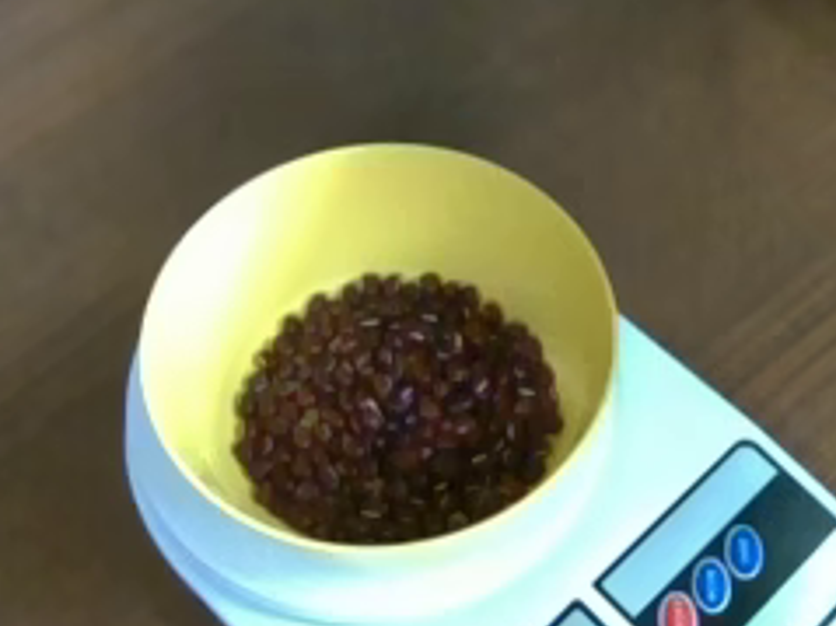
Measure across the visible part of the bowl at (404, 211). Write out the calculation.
Actual size ≈ 12.8 cm
Opposite edges: (377, 145), (377, 617)
Size in the image = 617 - 145 = 472 px
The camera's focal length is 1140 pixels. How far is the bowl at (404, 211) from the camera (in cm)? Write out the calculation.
Distance from the camera = focal length · actual size / size in the image = 1140 · 12.8 / 472 = 30.9 cm
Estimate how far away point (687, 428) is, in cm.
34.6
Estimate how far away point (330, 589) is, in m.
0.30
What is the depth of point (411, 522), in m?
0.31
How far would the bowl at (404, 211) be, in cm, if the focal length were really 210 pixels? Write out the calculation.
Distance from the camera = focal length · actual size / size in the image = 210 · 12.8 / 472 = 5.7 cm
